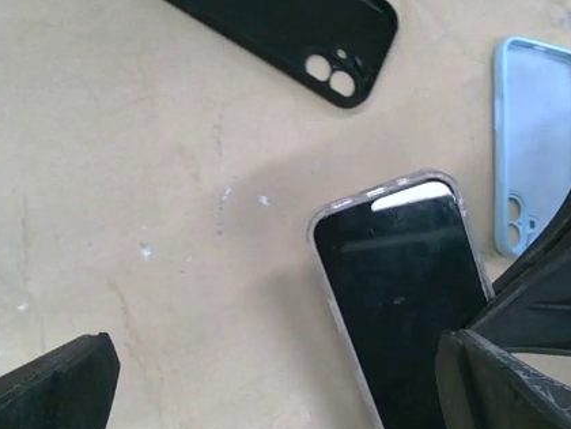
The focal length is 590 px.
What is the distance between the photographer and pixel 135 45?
319mm

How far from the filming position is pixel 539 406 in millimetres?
90

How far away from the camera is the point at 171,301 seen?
1.007 ft

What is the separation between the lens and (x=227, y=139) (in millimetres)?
329

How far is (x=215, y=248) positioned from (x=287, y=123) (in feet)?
0.28

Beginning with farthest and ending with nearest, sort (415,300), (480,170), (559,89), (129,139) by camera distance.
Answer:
(559,89), (480,170), (129,139), (415,300)

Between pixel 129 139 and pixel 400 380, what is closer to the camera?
pixel 400 380

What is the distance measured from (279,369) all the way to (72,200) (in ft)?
0.46

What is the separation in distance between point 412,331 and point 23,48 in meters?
0.24

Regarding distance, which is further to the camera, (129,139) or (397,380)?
(129,139)

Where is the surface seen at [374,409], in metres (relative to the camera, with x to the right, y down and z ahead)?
(0.045, 0.098, 0.290)

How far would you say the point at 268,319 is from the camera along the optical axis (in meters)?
0.32

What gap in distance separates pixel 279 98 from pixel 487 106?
0.488 ft

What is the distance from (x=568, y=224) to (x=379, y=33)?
168mm

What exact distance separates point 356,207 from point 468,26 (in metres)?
0.20

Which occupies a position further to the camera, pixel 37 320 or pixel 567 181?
pixel 567 181

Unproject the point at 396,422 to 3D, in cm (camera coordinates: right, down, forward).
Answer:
(5.7, 10.7, 29.2)

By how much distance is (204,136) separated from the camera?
0.33 metres

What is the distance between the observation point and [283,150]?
0.34 metres

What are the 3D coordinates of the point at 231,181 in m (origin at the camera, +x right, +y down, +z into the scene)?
(-0.029, -0.018, 0.327)

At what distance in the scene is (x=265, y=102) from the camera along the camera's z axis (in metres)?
0.34

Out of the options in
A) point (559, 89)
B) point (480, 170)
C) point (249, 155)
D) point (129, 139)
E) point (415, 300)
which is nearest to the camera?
point (415, 300)

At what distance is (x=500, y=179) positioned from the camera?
1.256ft
